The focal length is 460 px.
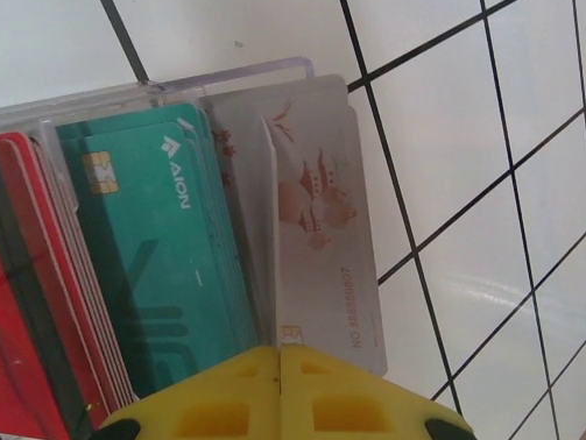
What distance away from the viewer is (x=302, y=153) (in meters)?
0.119

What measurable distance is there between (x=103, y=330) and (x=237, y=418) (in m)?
0.059

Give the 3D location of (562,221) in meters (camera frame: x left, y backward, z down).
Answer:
(-0.202, -0.354, 0.001)

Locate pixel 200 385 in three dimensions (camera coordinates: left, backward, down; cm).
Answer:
(1.5, -7.4, 2.7)

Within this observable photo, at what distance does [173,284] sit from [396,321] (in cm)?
17.1

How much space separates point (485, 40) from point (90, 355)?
0.261 metres

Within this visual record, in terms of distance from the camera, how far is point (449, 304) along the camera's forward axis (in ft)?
0.938

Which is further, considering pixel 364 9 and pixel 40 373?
pixel 364 9

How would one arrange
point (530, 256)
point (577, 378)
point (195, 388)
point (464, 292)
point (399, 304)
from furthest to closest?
1. point (577, 378)
2. point (530, 256)
3. point (464, 292)
4. point (399, 304)
5. point (195, 388)

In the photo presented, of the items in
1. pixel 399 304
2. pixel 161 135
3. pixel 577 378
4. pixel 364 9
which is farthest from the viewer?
pixel 577 378

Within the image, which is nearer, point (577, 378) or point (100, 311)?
point (100, 311)

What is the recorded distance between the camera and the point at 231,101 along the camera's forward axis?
0.116 m

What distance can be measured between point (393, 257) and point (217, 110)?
0.159m

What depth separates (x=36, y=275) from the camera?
0.105 m

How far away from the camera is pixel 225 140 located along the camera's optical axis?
118 millimetres

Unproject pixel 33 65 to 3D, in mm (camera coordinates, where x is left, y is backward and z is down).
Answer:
(81, -137, -48)

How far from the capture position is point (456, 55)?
25.2 centimetres

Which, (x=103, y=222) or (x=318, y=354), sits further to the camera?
(x=103, y=222)

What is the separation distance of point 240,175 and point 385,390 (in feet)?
0.221

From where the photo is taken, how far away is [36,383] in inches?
4.62

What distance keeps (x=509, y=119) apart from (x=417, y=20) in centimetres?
10.2

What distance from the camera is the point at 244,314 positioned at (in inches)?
4.89

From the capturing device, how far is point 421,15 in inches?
9.13
